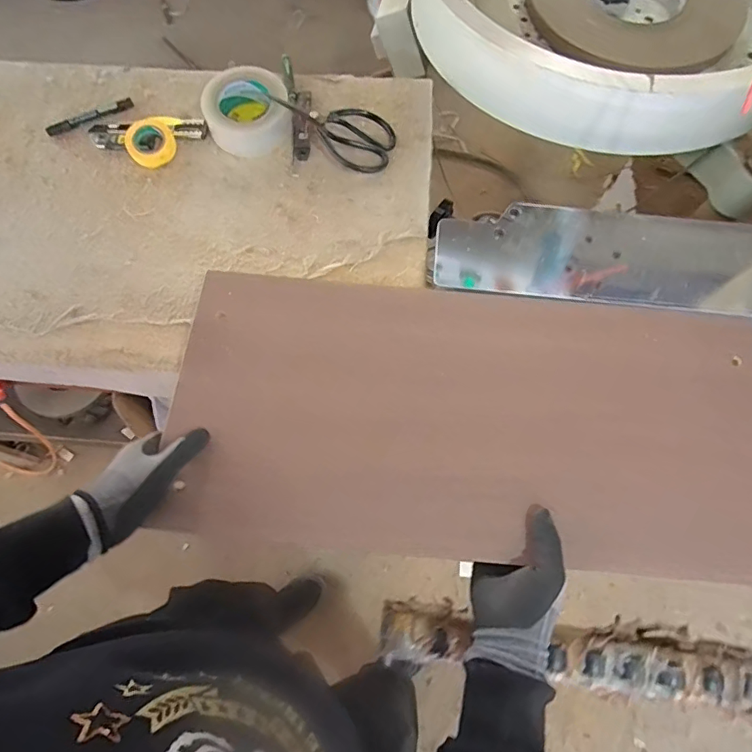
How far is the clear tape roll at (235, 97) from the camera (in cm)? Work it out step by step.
Endpoints: (245, 65), (245, 158)
True size ~ 13.5 cm
Size in the image = 158 - 65 = 93 px
Focal length ~ 490 px
Distance = focal length * true size / size in the image = 490 * 13.5 / 93 = 71.1 cm
